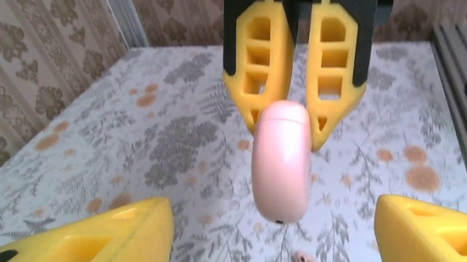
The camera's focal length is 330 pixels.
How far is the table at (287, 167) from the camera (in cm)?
50.0
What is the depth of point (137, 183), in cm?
47.1
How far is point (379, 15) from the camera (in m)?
0.180
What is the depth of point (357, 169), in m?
0.432
